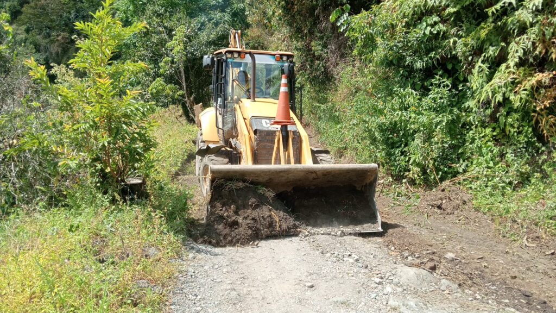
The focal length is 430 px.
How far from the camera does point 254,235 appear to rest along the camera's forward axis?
5.52m

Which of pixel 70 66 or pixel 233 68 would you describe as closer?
pixel 70 66

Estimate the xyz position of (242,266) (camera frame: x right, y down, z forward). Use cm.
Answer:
(-39, 123, 481)

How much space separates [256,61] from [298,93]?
24.6 feet

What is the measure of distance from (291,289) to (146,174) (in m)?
2.98

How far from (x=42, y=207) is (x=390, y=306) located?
445cm

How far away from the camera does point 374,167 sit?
5.88 m

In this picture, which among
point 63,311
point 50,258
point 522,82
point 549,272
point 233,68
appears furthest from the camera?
point 233,68

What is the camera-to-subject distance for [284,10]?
13984mm

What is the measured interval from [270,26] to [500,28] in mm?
12835

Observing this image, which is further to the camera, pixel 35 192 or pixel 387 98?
pixel 387 98

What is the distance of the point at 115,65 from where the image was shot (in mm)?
5629

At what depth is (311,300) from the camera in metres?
4.04

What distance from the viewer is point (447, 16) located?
739 cm

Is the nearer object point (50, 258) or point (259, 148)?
point (50, 258)

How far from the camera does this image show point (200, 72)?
19.2 m

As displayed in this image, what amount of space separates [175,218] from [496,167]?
4908 mm

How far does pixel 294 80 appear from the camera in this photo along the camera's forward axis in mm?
7727

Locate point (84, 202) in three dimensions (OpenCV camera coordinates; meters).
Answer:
(-2.44, 0.59, 5.45)

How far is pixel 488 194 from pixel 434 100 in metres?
1.96

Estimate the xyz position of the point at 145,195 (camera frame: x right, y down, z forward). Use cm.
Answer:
(-190, 57, 619)

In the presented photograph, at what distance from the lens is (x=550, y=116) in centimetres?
602

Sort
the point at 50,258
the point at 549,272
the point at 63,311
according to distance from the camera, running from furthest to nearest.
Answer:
the point at 549,272
the point at 50,258
the point at 63,311
